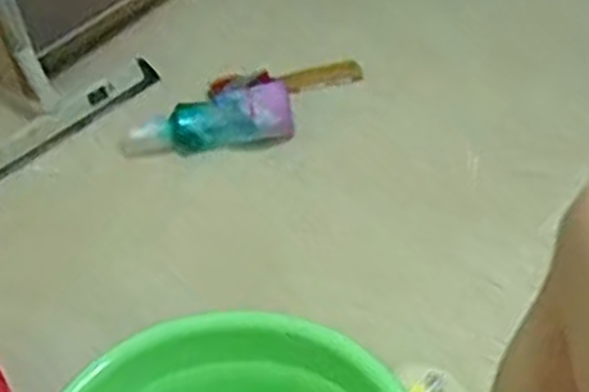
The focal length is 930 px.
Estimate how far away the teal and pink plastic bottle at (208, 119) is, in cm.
121.2
